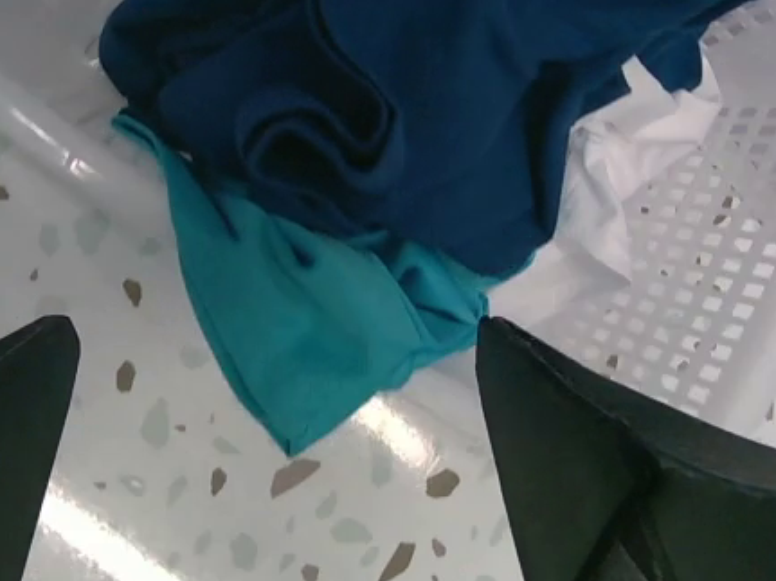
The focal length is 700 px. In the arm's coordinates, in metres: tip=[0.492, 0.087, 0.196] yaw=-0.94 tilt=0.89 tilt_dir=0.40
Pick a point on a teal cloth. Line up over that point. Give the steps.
Teal cloth: at (314, 321)
Where the gripper would land: (223, 300)
Error right in the image: about 0.027 m
Error up in the image: about -0.007 m
Image right, in the arm's axes = (cos(yaw), sin(yaw)) = (cos(-0.94), sin(-0.94)) = (0.590, -0.808)
Image up, in the arm's axes = (-sin(yaw), cos(yaw)) = (0.808, 0.590)
Move = error right * image right + error up * image up = 0.027 * (0.590, -0.808) + (-0.007) * (0.808, 0.590) = (0.010, -0.026) m
Target = tip + move = (0.492, 0.087) + (0.010, -0.026) = (0.502, 0.061) m
Length of the move = sqrt(0.010^2 + (-0.026)^2) = 0.028 m
Lined up before moving (within 0.02 m)? 0.028 >= 0.02, so no
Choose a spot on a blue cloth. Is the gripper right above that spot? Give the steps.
Blue cloth: at (386, 51)
Where the gripper would land: (223, 300)
Error right in the image: about 0.041 m
Error up in the image: about 0.071 m
Image right, in the arm's axes = (cos(yaw), sin(yaw)) = (cos(-0.94), sin(-0.94)) = (0.590, -0.808)
Image up, in the arm's axes = (-sin(yaw), cos(yaw)) = (0.808, 0.590)
Move = error right * image right + error up * image up = 0.041 * (0.590, -0.808) + 0.071 * (0.808, 0.590) = (0.082, 0.009) m
Target = tip + move = (0.492, 0.087) + (0.082, 0.009) = (0.574, 0.096) m
Length of the move = sqrt(0.082^2 + 0.009^2) = 0.082 m
Lined up (within 0.02 m)? 0.082 >= 0.02, so no
